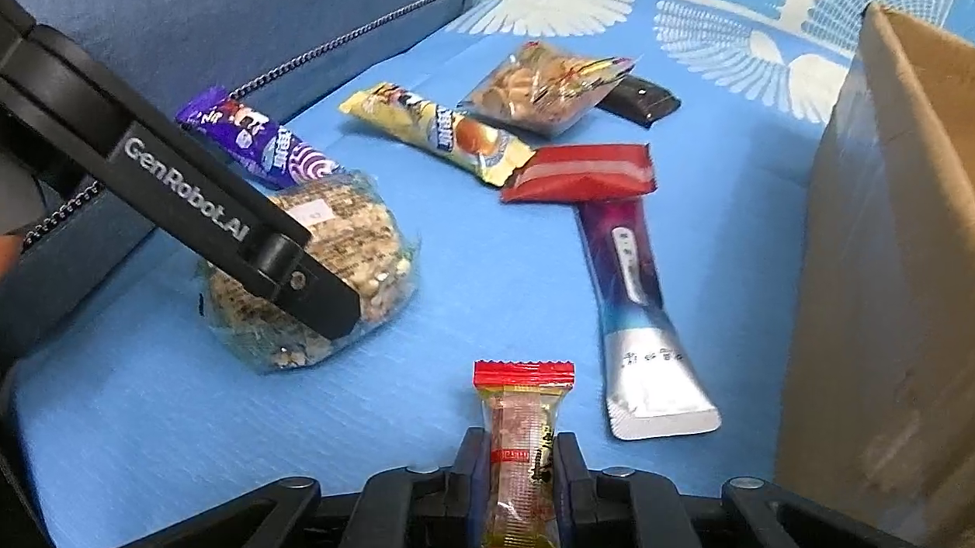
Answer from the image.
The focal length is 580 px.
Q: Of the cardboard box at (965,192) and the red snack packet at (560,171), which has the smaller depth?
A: the cardboard box
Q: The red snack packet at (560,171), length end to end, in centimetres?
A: 7.8 centimetres
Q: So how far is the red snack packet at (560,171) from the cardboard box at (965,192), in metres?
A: 0.220 metres
